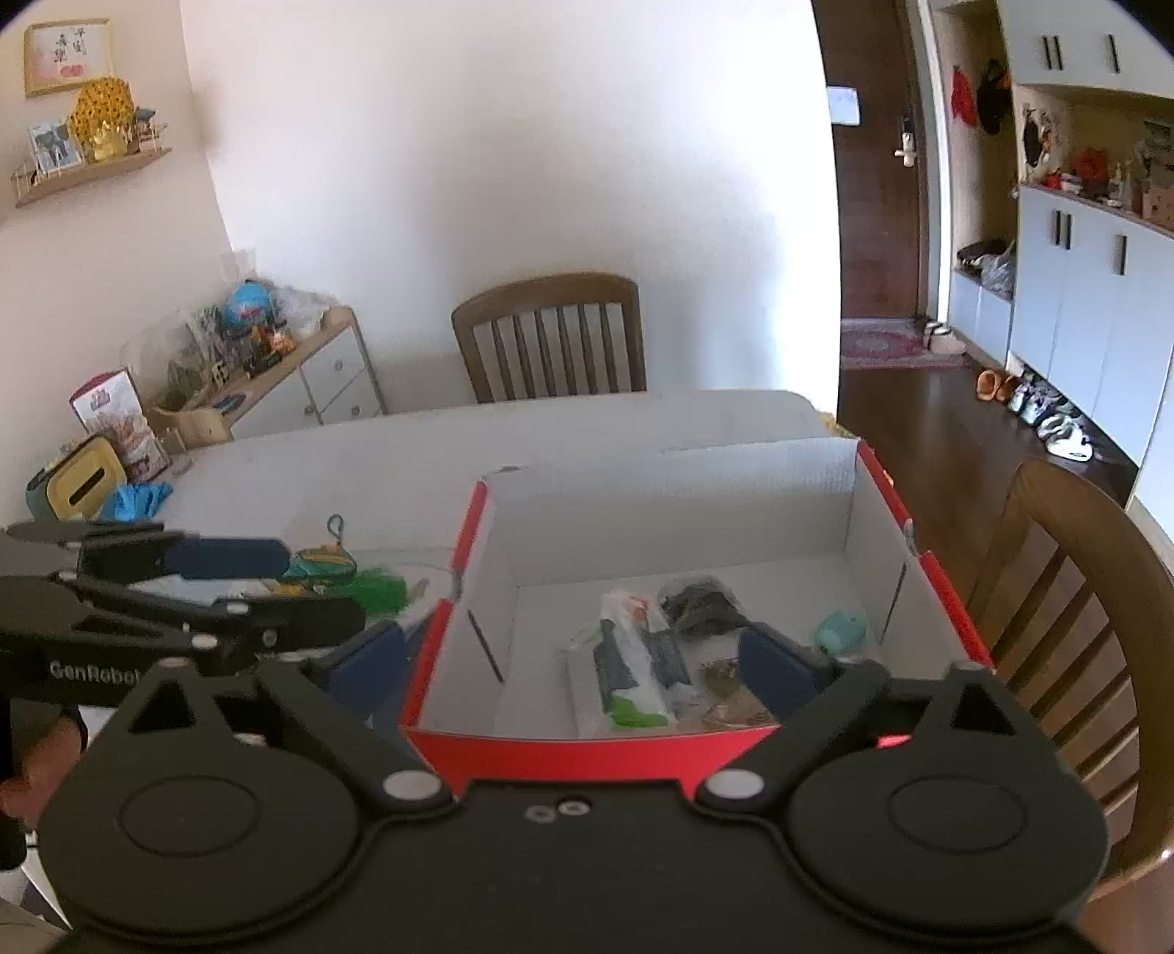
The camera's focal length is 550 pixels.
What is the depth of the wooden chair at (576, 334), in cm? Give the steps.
Actual size ≈ 43.8 cm
Edge pixels: (459, 344), (642, 330)
Size in pixels = √((642 - 459)² + (344 - 330)²) = 184 px
Distance = focal length × actual size / size in pixels = 550 × 43.8 / 184 = 130.9 cm
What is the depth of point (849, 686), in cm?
7.7
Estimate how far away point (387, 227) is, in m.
1.217
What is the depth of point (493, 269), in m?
1.270
